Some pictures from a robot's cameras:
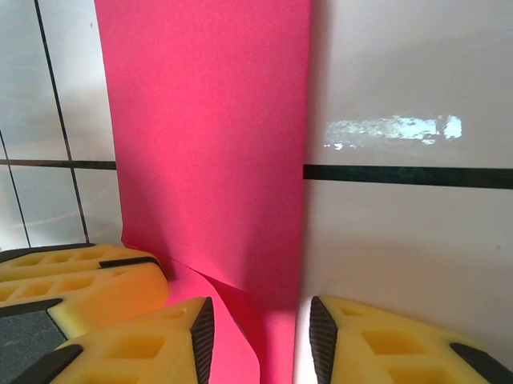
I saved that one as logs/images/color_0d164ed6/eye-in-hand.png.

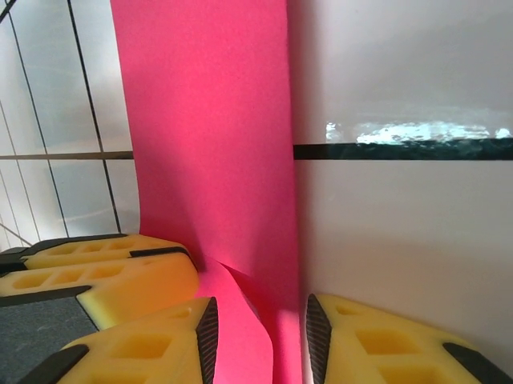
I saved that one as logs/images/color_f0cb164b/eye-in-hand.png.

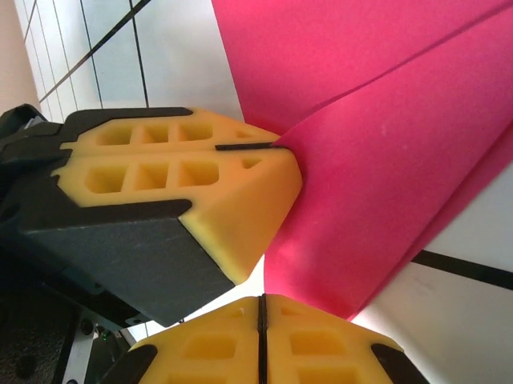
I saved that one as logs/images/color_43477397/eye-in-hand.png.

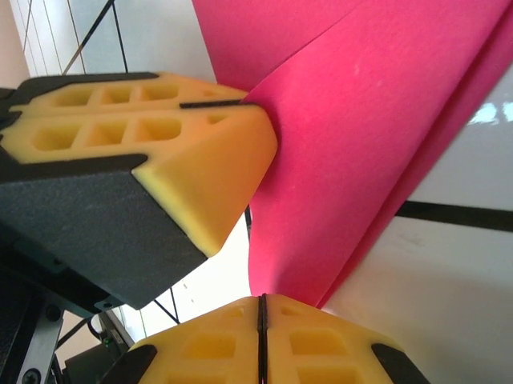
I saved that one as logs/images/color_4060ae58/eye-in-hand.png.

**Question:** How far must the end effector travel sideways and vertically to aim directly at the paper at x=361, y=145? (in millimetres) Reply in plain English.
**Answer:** It needs 22 mm right and 50 mm up.

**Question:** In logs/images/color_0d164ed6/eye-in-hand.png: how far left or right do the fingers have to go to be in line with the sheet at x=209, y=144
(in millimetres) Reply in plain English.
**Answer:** 17 mm left to line up with the sheet at x=209, y=144.

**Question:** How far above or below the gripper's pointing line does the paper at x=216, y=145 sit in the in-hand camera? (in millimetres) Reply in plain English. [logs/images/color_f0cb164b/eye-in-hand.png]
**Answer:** 41 mm up in the tool frame.

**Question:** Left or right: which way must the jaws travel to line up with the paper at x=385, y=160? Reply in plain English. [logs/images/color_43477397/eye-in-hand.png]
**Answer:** Right for the paper at x=385, y=160.

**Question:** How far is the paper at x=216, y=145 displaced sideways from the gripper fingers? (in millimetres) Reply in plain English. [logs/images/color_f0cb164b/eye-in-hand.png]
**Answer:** Best guess: 15 mm left.

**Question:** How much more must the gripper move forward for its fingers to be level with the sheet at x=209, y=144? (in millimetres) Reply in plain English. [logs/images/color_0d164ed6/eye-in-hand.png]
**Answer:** The sheet at x=209, y=144 is 30 mm ahead.

